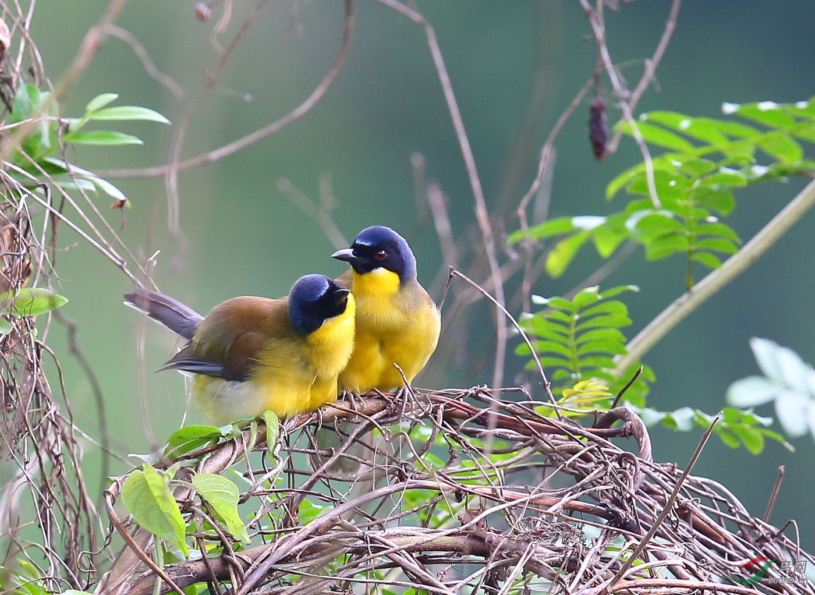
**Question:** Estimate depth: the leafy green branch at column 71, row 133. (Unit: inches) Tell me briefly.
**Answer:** About 35.1 inches.

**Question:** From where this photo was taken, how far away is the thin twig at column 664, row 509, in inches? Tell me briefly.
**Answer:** Looks like 27.8 inches.

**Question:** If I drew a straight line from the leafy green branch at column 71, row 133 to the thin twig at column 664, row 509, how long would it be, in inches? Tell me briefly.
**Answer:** Around 18.9 inches.

